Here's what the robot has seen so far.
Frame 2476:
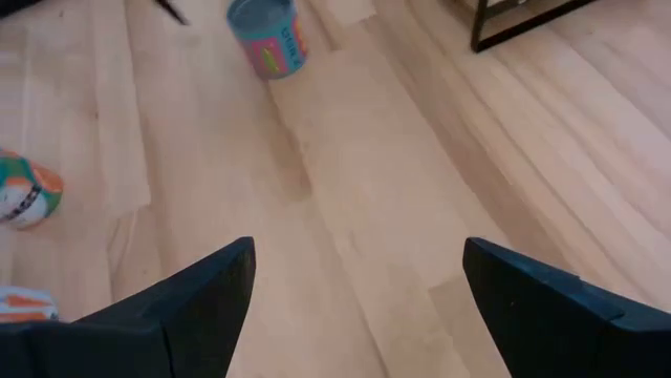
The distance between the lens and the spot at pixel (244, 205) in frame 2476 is twenty-nine centimetres.
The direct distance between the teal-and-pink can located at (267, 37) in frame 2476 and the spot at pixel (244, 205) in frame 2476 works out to fifteen centimetres.
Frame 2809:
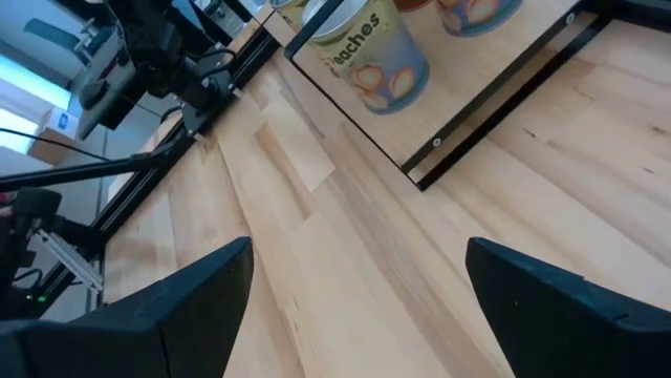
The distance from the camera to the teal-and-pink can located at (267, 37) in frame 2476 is thirty centimetres.
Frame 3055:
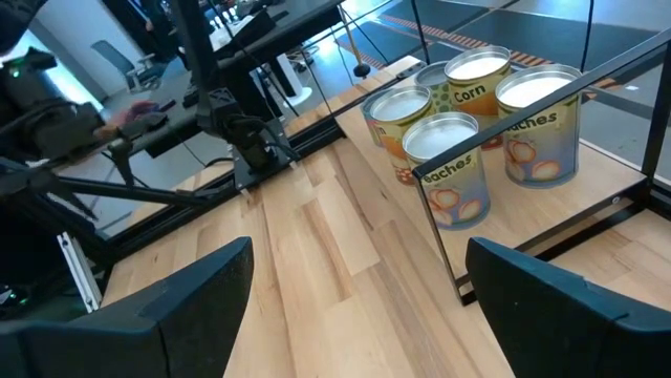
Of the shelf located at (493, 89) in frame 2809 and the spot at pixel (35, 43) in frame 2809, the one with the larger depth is the spot at pixel (35, 43) in frame 2809.
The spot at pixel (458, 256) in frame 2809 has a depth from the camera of twenty-seven centimetres.
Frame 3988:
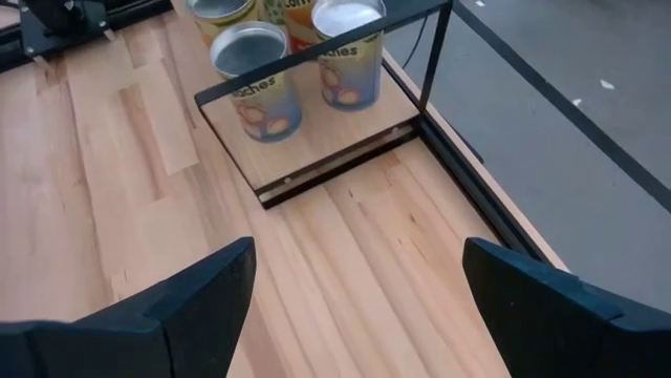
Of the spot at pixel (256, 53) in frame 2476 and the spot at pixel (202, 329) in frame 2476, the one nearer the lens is the spot at pixel (202, 329) in frame 2476.
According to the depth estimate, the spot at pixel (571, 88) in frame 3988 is one hundred forty-six centimetres from the camera.
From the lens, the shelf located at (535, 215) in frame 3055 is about thirty-two centimetres away.
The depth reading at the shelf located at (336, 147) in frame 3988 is thirty-six centimetres.
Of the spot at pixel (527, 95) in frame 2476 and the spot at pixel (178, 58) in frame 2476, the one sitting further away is the spot at pixel (178, 58) in frame 2476.
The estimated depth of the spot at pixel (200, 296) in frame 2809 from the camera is seven centimetres.
